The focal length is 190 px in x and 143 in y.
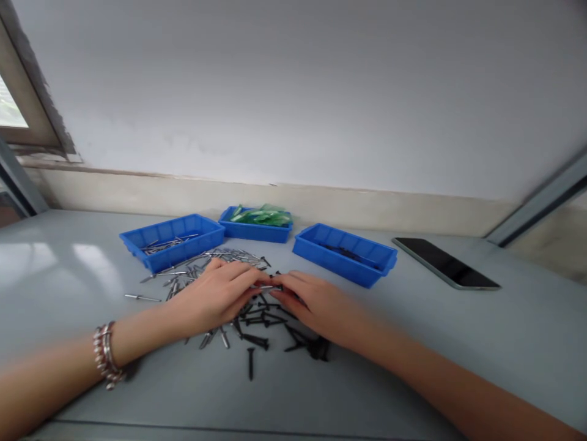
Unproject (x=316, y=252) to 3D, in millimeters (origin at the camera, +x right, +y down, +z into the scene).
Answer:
(35, 70, 332)

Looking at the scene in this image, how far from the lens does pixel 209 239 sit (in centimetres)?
30.6

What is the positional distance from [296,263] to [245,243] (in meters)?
0.108

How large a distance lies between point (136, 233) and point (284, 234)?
26.2cm

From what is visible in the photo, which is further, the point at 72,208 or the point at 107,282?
the point at 107,282

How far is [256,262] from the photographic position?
0.318 meters

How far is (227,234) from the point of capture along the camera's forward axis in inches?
14.65

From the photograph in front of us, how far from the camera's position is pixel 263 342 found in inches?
8.13

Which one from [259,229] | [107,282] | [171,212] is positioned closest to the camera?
[259,229]

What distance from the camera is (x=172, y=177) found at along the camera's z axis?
372 mm

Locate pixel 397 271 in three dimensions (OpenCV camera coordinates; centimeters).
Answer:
(18.5, 12.3, 40.5)

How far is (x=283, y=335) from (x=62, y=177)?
616 millimetres

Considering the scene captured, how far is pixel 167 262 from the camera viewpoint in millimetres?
256

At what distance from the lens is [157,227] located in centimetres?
29.4

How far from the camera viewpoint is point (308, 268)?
1.122 ft

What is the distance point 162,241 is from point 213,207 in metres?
0.158

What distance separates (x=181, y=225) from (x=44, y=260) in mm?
501

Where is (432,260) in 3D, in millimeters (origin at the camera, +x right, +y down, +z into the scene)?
(380, 148, 643)

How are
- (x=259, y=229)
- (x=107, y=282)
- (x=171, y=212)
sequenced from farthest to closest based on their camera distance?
(x=107, y=282) → (x=171, y=212) → (x=259, y=229)

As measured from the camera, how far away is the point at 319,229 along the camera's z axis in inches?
16.32

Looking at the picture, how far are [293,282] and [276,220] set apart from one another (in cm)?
18.8

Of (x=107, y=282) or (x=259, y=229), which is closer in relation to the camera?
(x=259, y=229)
